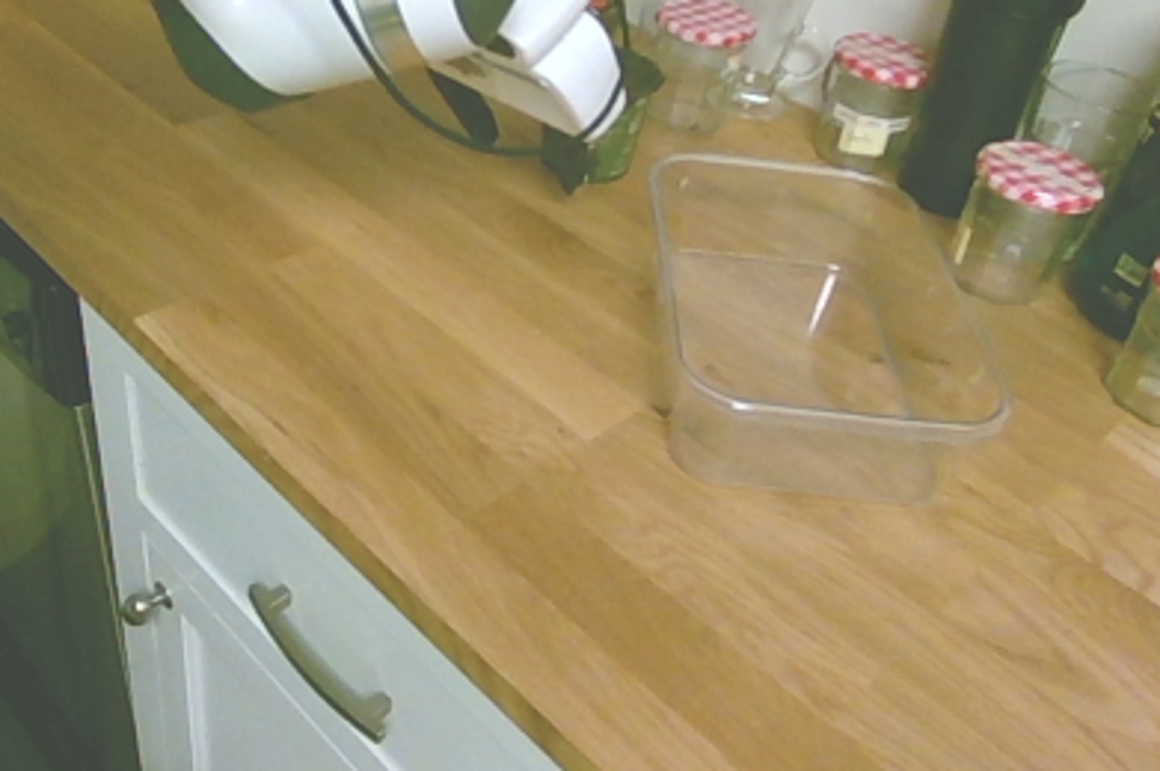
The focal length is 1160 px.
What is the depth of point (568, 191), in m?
0.825
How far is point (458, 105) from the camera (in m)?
0.836
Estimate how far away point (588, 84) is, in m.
0.687
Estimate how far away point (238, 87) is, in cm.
60.7
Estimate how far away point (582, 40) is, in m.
0.677
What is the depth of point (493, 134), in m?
0.874
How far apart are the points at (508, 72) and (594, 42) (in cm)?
6.5
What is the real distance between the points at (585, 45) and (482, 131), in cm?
19.4
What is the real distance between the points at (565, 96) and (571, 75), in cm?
1.3
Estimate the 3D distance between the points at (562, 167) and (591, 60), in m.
0.127
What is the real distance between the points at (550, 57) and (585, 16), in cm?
3.5
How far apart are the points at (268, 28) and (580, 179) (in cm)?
30.8
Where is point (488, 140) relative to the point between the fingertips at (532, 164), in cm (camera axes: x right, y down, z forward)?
-3.3, -2.0, 1.4
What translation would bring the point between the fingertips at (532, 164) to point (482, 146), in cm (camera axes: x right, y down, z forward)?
-3.7, -1.5, 1.2
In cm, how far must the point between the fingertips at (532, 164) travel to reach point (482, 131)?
4.5
